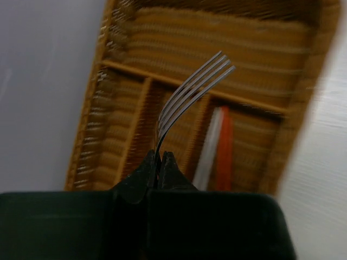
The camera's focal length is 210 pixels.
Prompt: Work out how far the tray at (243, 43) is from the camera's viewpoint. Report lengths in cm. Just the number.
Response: 27.3

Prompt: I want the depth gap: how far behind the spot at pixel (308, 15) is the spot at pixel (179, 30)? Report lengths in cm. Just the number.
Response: 8.6

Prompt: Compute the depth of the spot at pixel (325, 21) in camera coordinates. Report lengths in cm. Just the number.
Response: 19.4

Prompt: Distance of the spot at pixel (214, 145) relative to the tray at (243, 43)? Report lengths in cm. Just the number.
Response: 13.9

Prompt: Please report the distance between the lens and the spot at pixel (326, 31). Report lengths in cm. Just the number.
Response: 19.1

